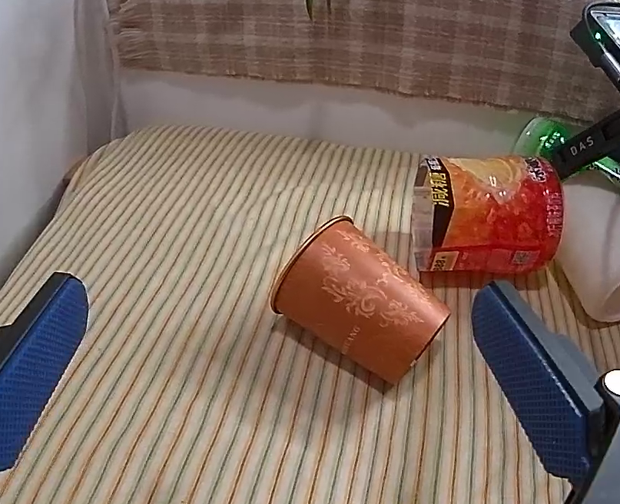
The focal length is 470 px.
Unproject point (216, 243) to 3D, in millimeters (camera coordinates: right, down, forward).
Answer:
(-69, -6, 350)

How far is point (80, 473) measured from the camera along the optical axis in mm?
209

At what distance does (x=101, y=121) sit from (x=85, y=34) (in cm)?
10.1

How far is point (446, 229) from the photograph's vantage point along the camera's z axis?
0.290 metres

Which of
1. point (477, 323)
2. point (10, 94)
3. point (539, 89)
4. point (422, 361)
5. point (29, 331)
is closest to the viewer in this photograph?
point (29, 331)

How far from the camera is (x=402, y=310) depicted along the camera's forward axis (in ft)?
0.794

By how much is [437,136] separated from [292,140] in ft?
0.482

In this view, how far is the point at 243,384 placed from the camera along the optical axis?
0.865ft

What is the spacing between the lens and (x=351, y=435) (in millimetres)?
245

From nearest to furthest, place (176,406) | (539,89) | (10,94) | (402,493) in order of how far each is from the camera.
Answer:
(402,493) < (176,406) < (10,94) < (539,89)

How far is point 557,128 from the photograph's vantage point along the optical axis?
38.9cm

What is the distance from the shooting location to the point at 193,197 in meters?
0.388

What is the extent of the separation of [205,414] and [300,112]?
0.314 m

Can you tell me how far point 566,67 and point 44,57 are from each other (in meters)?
0.489

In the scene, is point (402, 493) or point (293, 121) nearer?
point (402, 493)

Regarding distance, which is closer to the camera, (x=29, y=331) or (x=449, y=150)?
(x=29, y=331)

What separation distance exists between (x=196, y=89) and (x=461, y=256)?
313mm

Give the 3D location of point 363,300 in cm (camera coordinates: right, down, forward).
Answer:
(2.7, 2.6, 24.5)

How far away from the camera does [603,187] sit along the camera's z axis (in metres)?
0.300

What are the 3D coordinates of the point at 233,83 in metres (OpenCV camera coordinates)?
(-0.075, -0.166, 0.444)

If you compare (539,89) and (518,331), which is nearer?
(518,331)

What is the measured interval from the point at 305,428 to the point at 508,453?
114 millimetres

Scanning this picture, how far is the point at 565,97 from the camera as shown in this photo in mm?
393
